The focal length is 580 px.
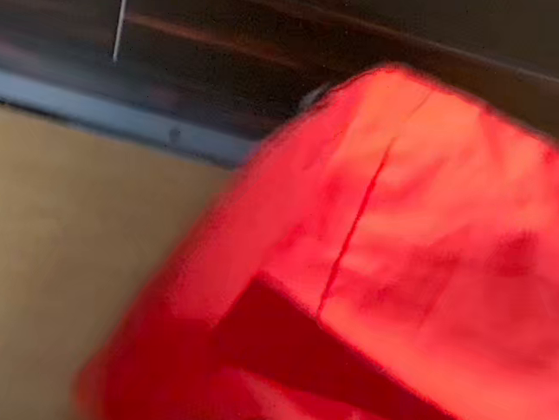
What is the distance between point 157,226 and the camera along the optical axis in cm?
40.5

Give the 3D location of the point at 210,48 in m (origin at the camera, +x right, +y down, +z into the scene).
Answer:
(-0.045, -0.097, 0.364)

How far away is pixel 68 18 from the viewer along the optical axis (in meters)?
0.348

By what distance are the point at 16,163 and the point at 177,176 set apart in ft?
0.379

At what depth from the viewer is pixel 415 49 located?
347mm

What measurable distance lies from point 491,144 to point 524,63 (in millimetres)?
158

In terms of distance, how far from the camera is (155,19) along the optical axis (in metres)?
0.341

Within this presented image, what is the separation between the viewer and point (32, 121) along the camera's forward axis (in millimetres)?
396

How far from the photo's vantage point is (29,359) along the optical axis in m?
0.351

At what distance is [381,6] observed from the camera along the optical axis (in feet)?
1.041

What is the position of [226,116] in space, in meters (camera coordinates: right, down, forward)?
(-0.041, -0.068, 0.441)

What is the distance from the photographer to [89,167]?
0.400 m

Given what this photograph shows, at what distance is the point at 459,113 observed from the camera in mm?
219

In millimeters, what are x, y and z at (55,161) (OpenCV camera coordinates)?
(-159, -32, 393)

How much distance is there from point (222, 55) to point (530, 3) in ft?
0.564
